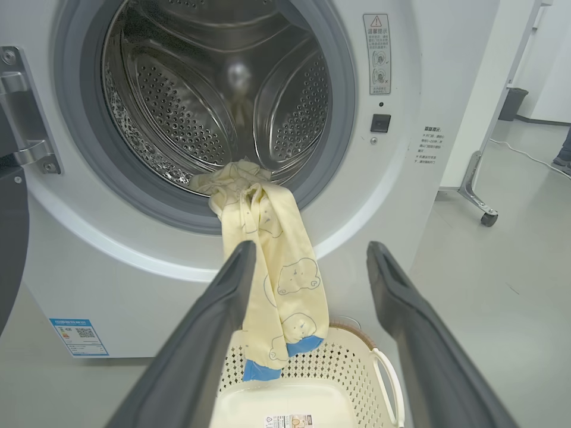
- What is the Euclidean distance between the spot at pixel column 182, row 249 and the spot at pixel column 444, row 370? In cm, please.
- 43.0 cm
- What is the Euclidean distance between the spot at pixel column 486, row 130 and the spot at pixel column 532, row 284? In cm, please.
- 60.5 cm
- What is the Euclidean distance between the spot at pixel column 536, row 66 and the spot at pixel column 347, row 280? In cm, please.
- 337.4 cm
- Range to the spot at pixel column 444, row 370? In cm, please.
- 5.8 cm
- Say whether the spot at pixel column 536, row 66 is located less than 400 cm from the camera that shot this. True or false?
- true
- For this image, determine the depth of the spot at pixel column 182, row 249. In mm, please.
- 446 mm
